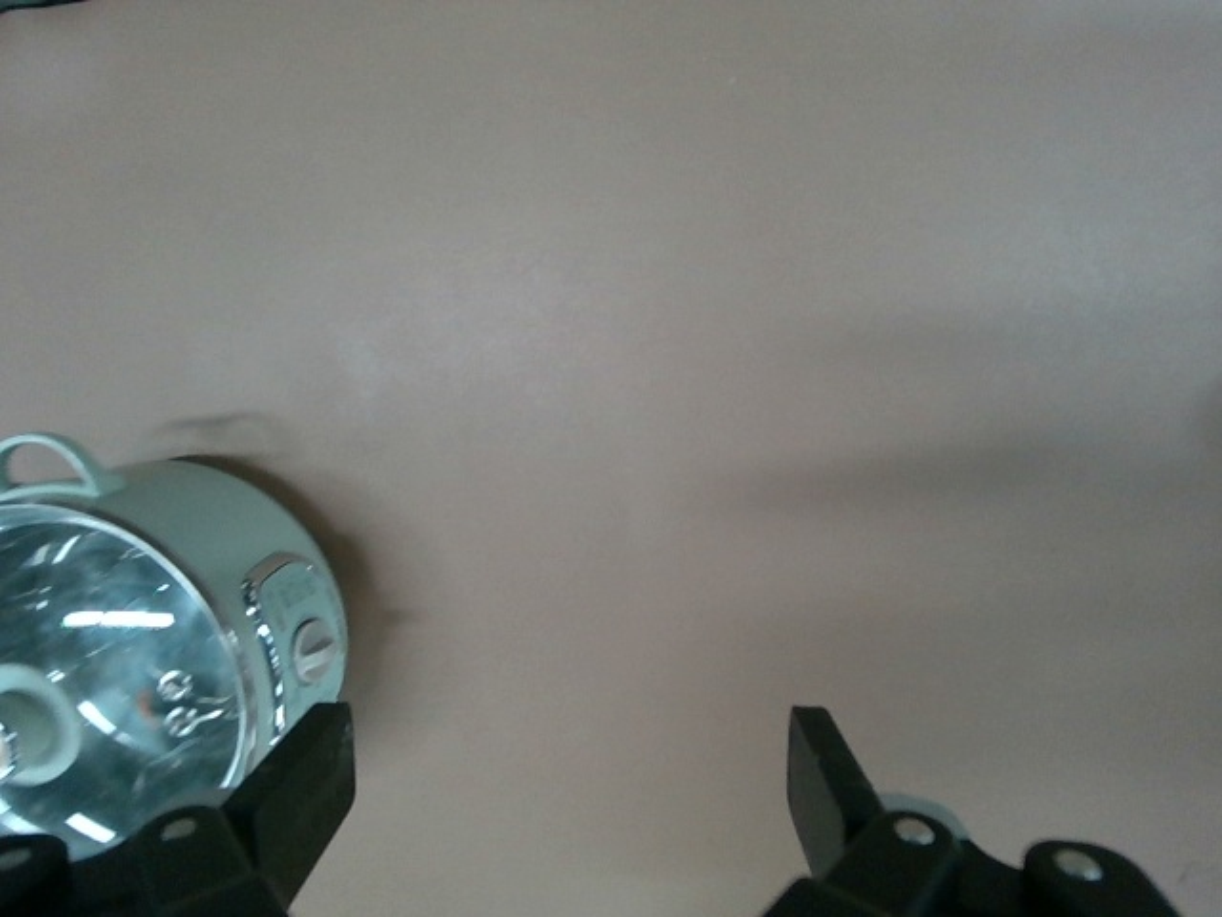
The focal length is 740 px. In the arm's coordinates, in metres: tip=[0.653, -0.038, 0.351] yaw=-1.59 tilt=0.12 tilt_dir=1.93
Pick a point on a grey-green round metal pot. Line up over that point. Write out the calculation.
Grey-green round metal pot: at (172, 612)
Going straight down, the gripper lands at: (658, 489)
Error right in the image: about -0.327 m
Error up in the image: about -0.072 m
Image right, in the arm's axes = (cos(yaw), sin(yaw)) = (cos(-1.59), sin(-1.59)) = (-0.019, -1.000)
Image up, in the arm's axes = (-sin(yaw), cos(yaw)) = (1.000, -0.019)
Move = error right * image right + error up * image up = -0.327 * (-0.019, -1.000) + (-0.072) * (1.000, -0.019) = (-0.066, 0.328) m
Goal = tip + move = (0.653, -0.038) + (-0.066, 0.328) = (0.587, 0.290) m
Length of the move = sqrt((-0.066)^2 + 0.328^2) = 0.335 m
Lined up before moving (within 0.02 m)? 0.335 >= 0.02, so no
